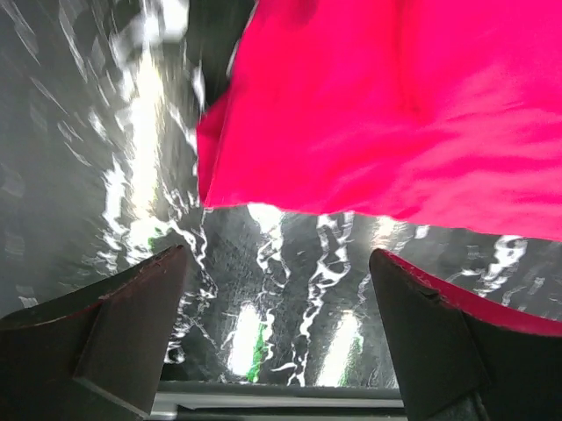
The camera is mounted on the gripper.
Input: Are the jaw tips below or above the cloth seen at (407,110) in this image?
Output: below
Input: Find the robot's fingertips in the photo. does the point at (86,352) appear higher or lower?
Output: lower
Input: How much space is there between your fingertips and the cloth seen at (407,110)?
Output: about 13 cm
